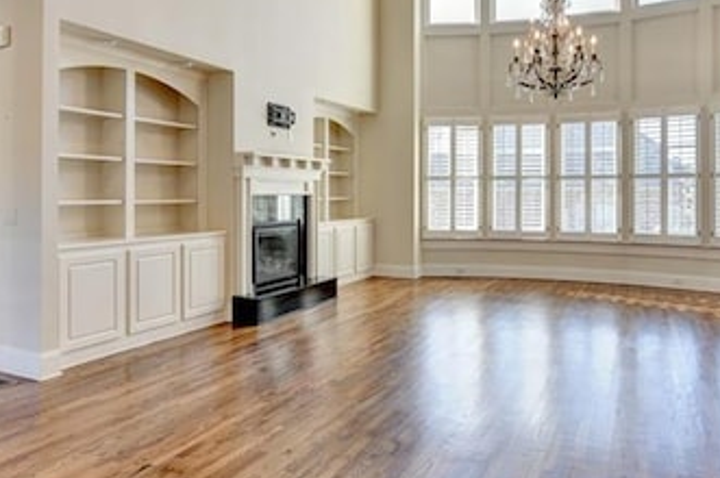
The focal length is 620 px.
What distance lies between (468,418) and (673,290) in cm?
547

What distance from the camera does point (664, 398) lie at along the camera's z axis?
12.4 ft

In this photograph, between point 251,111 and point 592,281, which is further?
point 592,281

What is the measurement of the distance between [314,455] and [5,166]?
328cm

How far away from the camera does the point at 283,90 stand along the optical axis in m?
6.97

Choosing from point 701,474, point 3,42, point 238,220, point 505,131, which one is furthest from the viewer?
point 505,131

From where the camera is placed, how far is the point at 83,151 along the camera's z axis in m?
5.35

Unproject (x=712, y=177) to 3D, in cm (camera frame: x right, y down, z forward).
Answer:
(449, -80, 760)

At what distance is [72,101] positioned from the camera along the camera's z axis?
527 centimetres

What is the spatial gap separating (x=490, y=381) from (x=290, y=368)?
4.71 feet

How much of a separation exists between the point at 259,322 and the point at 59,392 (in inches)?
84.6

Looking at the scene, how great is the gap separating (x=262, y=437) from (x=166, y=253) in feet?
8.70

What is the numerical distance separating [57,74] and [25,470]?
110 inches

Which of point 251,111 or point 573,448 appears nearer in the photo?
point 573,448

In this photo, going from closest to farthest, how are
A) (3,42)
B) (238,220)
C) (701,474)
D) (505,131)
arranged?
1. (701,474)
2. (3,42)
3. (238,220)
4. (505,131)

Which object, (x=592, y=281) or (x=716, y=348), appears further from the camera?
(x=592, y=281)

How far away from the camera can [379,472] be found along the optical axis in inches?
114

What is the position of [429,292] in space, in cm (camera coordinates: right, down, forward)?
(91, 67, 800)

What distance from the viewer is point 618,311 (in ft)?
21.3

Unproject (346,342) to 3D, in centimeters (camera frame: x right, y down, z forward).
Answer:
(-9, 87, 538)

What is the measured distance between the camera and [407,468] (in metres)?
2.93

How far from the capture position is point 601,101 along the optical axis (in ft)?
27.5

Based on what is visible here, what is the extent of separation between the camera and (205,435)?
11.1ft
